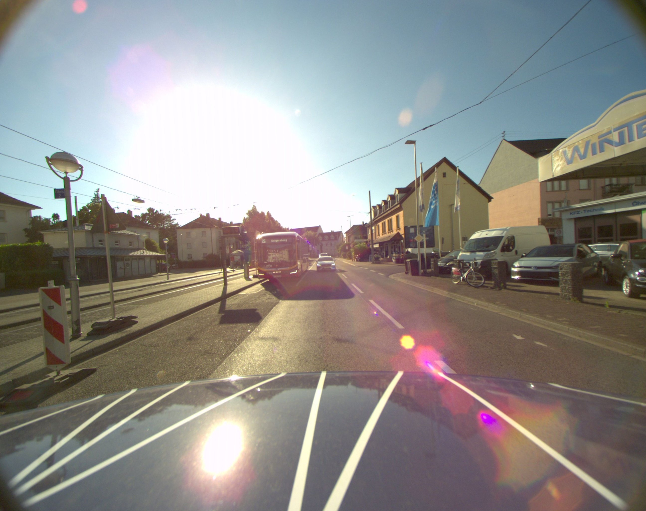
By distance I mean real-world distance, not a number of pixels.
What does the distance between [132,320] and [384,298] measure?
26.3 ft

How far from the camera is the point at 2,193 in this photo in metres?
30.0

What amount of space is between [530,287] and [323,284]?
9073 mm

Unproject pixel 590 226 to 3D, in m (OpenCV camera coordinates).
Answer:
(18.11, -2.12, 15.43)

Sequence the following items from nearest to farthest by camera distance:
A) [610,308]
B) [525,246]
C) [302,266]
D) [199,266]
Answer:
[610,308] < [525,246] < [302,266] < [199,266]

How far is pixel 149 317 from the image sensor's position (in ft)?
22.0

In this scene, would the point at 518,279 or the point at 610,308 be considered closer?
the point at 610,308

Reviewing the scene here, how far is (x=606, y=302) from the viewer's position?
20.2 ft

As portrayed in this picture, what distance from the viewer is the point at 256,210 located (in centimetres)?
5772

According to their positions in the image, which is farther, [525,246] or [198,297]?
[525,246]

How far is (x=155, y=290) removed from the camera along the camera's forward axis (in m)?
14.6

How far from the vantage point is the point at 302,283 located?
14064 mm

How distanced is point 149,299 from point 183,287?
3.68 meters

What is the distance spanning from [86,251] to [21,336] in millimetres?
24027

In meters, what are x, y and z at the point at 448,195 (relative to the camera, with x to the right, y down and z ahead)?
(15.88, -7.95, 28.96)

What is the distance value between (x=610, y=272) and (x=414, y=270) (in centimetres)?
796

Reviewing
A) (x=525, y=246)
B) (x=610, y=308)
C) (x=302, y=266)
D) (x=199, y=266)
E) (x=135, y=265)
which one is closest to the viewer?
(x=610, y=308)

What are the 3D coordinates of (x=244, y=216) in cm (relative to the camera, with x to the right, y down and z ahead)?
(-2034, -1046, 5784)

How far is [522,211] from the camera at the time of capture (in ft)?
105

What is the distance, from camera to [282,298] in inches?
369

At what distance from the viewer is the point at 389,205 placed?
34.7 meters

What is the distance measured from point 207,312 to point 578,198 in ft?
143
